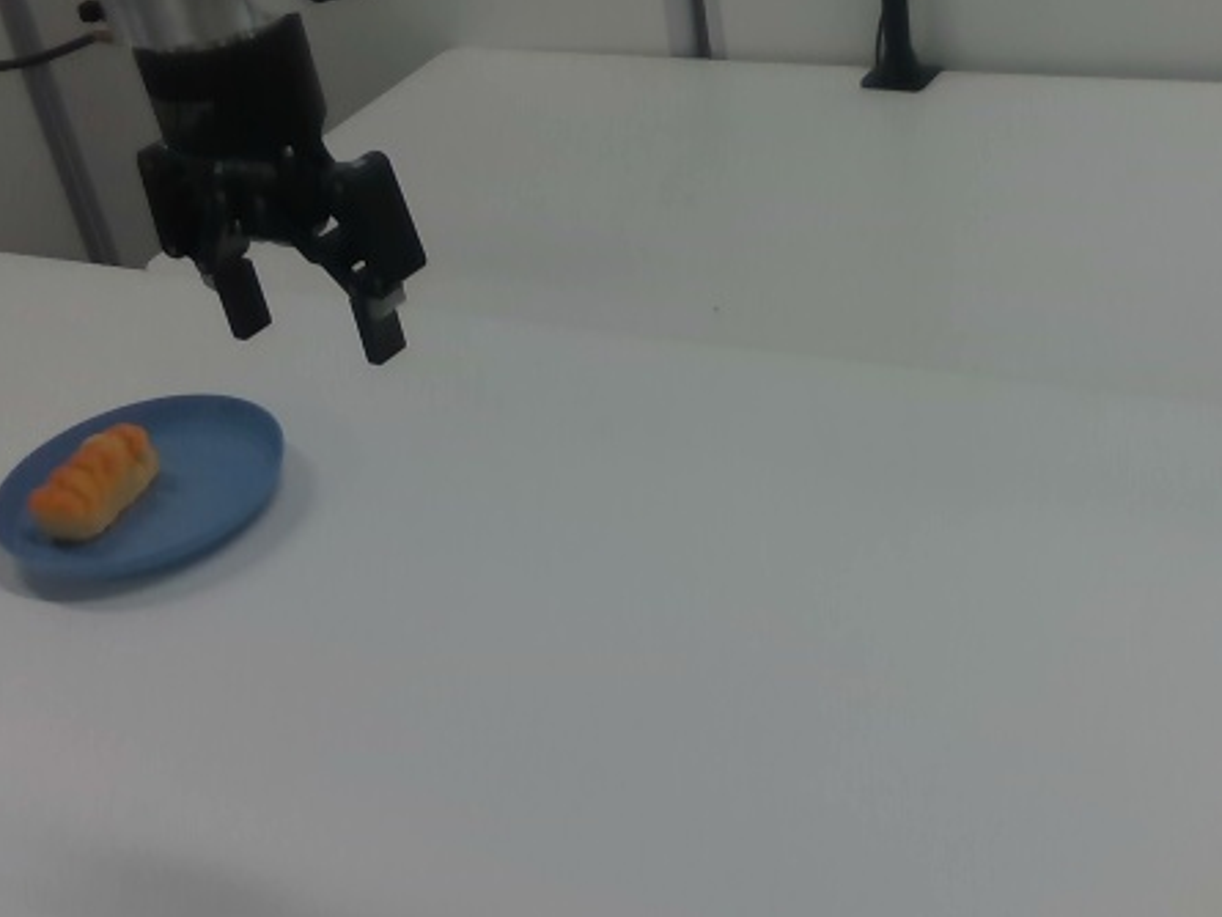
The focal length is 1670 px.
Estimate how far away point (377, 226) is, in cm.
75.6
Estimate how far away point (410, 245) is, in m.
0.773
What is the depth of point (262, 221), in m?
0.788
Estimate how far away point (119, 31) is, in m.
0.718
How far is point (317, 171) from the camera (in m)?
0.760
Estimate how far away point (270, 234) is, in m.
0.790
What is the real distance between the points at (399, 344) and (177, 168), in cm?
13.9
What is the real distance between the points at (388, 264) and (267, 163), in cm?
7.3
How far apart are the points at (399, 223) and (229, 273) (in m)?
0.121
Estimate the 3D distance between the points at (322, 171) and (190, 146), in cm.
5.8
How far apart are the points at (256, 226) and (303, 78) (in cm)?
8.1
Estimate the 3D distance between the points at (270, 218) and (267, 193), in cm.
1.1
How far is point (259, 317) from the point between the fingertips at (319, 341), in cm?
4.4
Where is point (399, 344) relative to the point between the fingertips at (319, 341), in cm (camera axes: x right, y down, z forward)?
4.6, 0.3, -3.1
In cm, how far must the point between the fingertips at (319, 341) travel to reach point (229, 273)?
5.7
